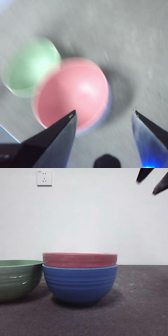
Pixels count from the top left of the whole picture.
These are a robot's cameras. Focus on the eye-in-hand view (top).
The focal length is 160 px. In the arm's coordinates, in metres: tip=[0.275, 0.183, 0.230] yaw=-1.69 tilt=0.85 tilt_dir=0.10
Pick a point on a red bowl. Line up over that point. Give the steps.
Red bowl: pixel (74, 93)
Where the gripper would land: (128, 141)
Error right in the picture ≈ -0.125 m
Error up in the picture ≈ 0.112 m
Picture right, in the arm's axes = (cos(yaw), sin(yaw)) = (cos(-1.69), sin(-1.69)) = (-0.119, -0.993)
Picture up, in the arm's axes = (-sin(yaw), cos(yaw)) = (0.993, -0.119)
Move = error right × picture right + error up × picture up = -0.125 × (-0.119, -0.993) + 0.112 × (0.993, -0.119) = (0.126, 0.111) m
Target = tip + move = (0.275, 0.183) + (0.126, 0.111) = (0.401, 0.294) m
Length of the move = √(0.126² + 0.111²) = 0.168 m
Lined up before the move (within 0.02 m)? 0.168 ≥ 0.02, so no
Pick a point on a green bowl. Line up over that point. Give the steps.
Green bowl: pixel (30, 66)
Where the gripper would land: (128, 141)
Error right in the picture ≈ -0.264 m
Error up in the picture ≈ 0.204 m
Picture right, in the arm's axes = (cos(yaw), sin(yaw)) = (cos(-1.69), sin(-1.69)) = (-0.119, -0.993)
Picture up, in the arm's axes = (-sin(yaw), cos(yaw)) = (0.993, -0.119)
Move = error right × picture right + error up × picture up = -0.264 × (-0.119, -0.993) + 0.204 × (0.993, -0.119) = (0.234, 0.238) m
Target = tip + move = (0.275, 0.183) + (0.234, 0.238) = (0.509, 0.421) m
Length of the move = √(0.234² + 0.238²) = 0.334 m
Lined up before the move (within 0.02 m)? 0.334 ≥ 0.02, so no
